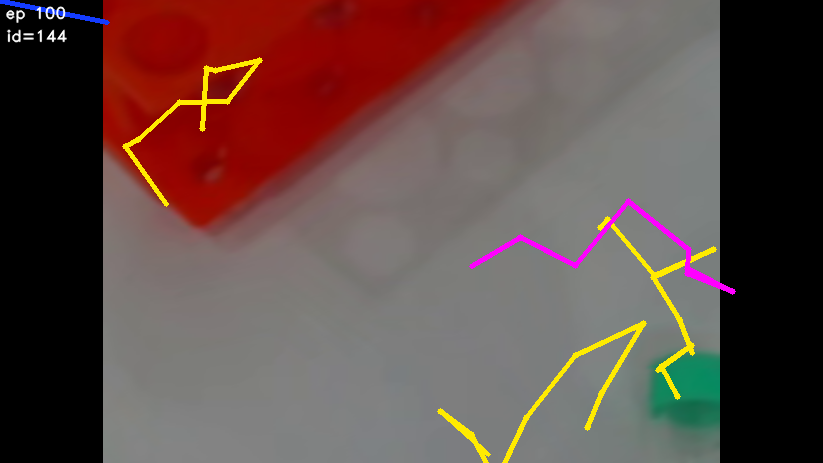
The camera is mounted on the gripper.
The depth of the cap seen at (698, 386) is 251mm.
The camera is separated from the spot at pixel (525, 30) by 316mm.
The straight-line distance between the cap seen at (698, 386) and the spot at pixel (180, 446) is 123mm.
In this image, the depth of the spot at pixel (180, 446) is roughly 255mm.
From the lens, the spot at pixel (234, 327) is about 269mm away.
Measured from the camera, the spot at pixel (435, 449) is 255mm away.
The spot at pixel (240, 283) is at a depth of 275mm.
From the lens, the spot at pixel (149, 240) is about 280mm away.
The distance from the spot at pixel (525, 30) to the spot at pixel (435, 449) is 131mm.
